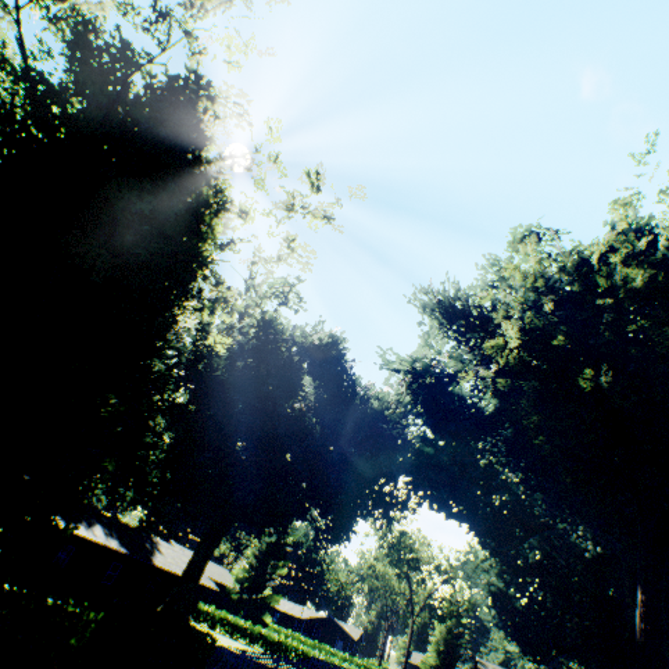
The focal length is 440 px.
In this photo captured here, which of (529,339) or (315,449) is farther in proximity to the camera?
(315,449)

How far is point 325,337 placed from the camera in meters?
35.9

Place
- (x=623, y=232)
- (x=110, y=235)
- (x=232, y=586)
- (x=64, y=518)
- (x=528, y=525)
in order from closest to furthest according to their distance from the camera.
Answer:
(x=110, y=235) < (x=528, y=525) < (x=623, y=232) < (x=64, y=518) < (x=232, y=586)

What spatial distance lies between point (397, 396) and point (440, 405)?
3.18 metres

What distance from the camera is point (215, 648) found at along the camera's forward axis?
1962 cm

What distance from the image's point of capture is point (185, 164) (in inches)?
560

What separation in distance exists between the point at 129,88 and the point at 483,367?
23.8m

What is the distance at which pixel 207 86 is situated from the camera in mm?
13905

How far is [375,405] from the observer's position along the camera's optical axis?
3553 cm

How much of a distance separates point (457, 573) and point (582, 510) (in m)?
39.4

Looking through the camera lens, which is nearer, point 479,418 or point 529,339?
point 529,339

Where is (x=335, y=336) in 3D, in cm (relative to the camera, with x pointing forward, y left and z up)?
(3741, -12, -34)

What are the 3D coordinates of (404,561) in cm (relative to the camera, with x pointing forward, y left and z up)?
(6025, -1004, -3251)

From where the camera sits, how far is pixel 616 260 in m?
20.8

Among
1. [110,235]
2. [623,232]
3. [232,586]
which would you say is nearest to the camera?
[110,235]

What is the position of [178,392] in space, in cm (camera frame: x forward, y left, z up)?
(3596, 1252, -480)

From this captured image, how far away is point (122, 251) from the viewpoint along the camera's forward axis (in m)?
15.9

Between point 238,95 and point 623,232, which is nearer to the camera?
point 238,95

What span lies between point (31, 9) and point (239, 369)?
915 inches

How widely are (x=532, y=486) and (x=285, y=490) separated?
28632 mm

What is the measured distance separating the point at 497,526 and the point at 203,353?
2674cm

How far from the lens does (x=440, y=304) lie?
33.9 m

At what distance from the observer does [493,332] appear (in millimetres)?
30235
